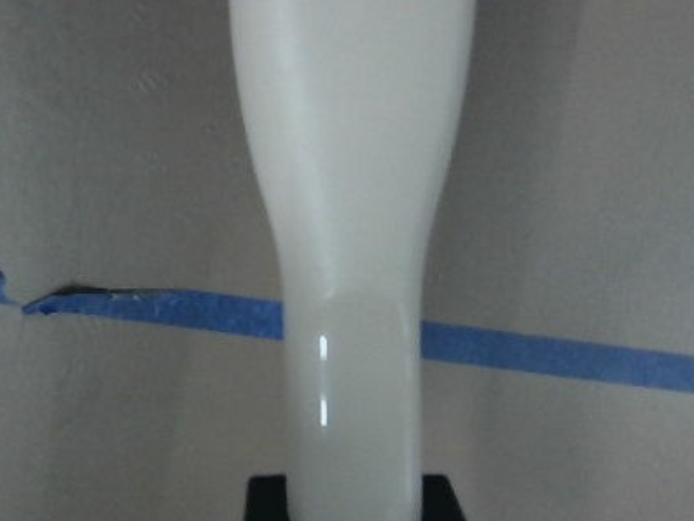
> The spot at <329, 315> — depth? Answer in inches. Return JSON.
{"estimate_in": 5.0}
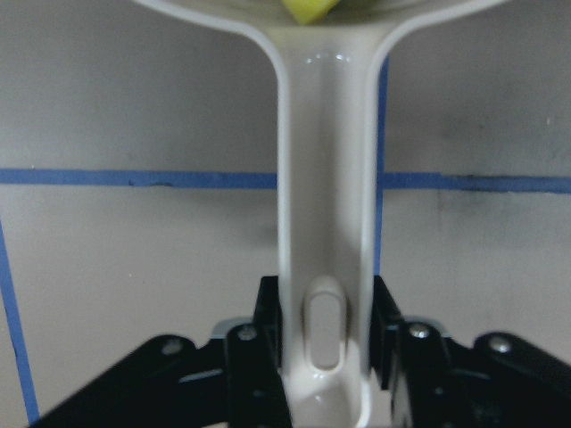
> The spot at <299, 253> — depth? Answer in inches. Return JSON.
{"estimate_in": 6.1}
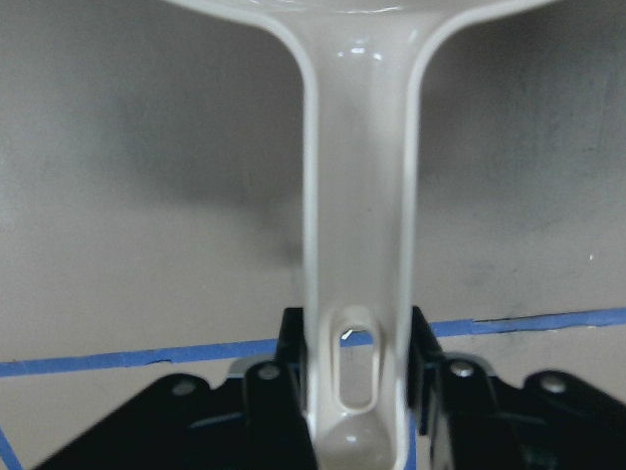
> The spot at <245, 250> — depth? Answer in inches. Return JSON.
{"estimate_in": 9.0}
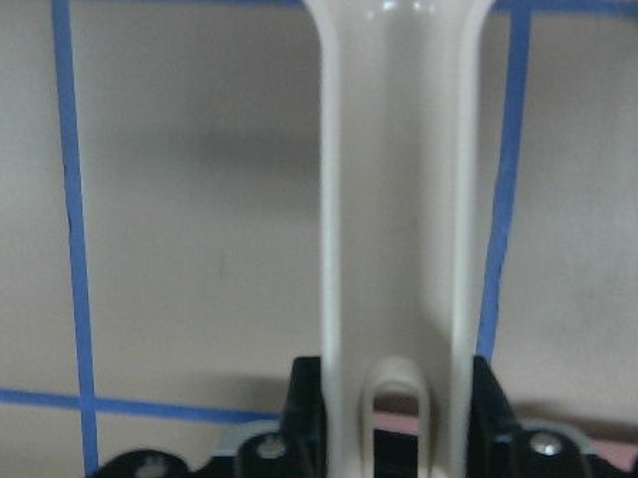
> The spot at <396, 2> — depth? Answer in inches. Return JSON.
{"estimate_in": 6.1}
